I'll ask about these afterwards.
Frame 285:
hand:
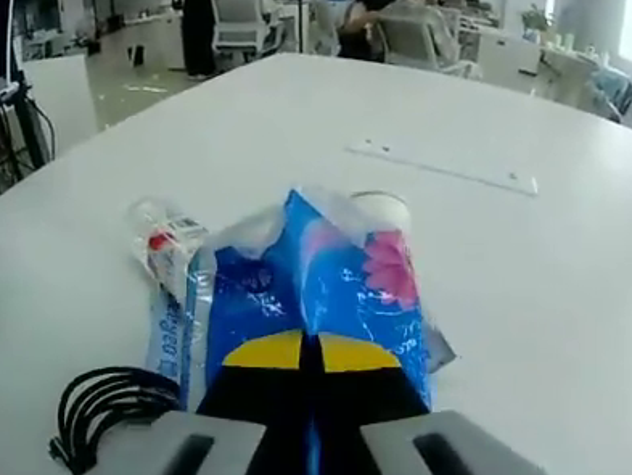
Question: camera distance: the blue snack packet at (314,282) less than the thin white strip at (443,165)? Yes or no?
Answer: yes

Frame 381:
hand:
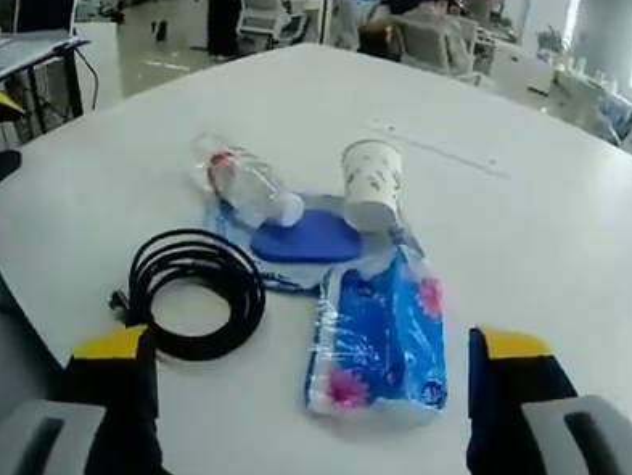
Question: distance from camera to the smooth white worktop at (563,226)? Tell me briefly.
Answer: About 421 mm from the camera.

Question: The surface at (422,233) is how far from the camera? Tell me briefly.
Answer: Roughly 382 mm from the viewpoint.

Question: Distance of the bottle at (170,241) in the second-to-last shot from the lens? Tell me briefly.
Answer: Somewhere near 243 mm.

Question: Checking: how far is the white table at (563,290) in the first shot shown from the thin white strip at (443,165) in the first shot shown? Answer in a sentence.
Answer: They're about 254 mm apart.

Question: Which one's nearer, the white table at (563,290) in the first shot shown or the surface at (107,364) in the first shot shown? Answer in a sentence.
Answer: The surface at (107,364) in the first shot shown is the nearer one.

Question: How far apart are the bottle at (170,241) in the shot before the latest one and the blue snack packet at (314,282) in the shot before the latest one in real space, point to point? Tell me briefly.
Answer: Roughly 166 mm in a straight line.

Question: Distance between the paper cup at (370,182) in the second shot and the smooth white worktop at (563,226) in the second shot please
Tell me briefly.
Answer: Straight line: 341 mm.

